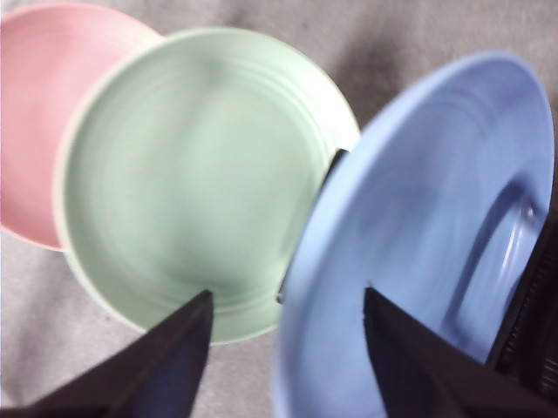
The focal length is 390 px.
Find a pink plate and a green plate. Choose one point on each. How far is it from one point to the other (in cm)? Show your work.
Pink plate: at (61, 47), depth: about 32.2 cm
Green plate: at (196, 154), depth: about 26.8 cm
Difference across the image: about 15.5 cm
Depth difference = 32.2 - 26.8 = 5.4 cm
Total distance = sqrt(difference across the image^2 + depth difference^2) = sqrt(15.5^2 + 5.4^2) = 16.4 cm
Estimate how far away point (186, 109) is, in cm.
25.1
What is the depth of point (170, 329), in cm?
9.5
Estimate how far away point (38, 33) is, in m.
0.305
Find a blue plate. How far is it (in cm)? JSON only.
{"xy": [429, 215], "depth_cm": 18.0}
